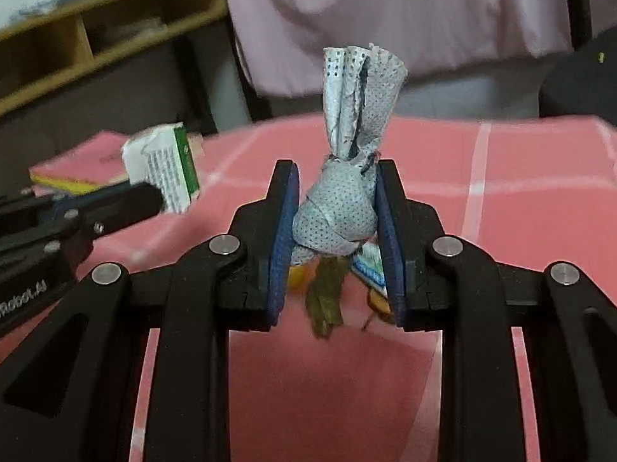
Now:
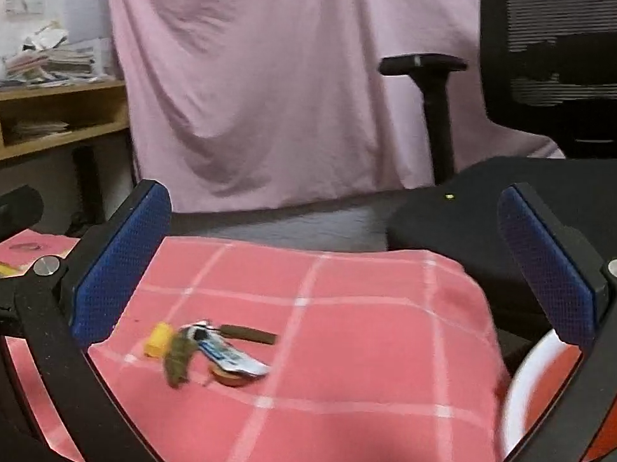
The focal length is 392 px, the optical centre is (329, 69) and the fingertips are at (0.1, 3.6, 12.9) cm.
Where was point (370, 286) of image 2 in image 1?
[551, 163]
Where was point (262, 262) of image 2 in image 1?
[416, 139]
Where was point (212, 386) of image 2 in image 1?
[374, 327]
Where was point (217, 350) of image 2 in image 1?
[375, 269]
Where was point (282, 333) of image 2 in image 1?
[461, 233]
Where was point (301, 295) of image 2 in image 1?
[475, 179]
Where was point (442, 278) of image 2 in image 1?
out of view
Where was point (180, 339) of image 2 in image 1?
[329, 264]
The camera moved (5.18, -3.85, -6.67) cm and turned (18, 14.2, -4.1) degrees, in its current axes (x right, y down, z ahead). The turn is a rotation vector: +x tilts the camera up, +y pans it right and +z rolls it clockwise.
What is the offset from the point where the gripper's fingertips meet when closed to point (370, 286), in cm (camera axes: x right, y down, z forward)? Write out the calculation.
Match in image 1: (551, 163)
Lens distortion: too large to triangulate
Depth by eye: about 28.7 cm
Right of the camera: about 3.4 cm
Down from the camera: about 17.9 cm
Offset = (right, down, depth) - fingertips = (3.4, 17.9, 28.7) - (0.1, 3.6, 12.9) = (3.3, 14.3, 15.8) cm
Between the fingers? no
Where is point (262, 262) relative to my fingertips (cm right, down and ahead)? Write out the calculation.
Match in image 1: (416, 139)
Lens distortion: too large to triangulate
Depth by eye: about 34.2 cm
Right of the camera: about -6.5 cm
Down from the camera: about 18.7 cm
Offset = (right, down, depth) - fingertips = (-6.5, 18.7, 34.2) - (0.1, 3.6, 12.9) = (-6.6, 15.1, 21.3) cm
Between the fingers? no
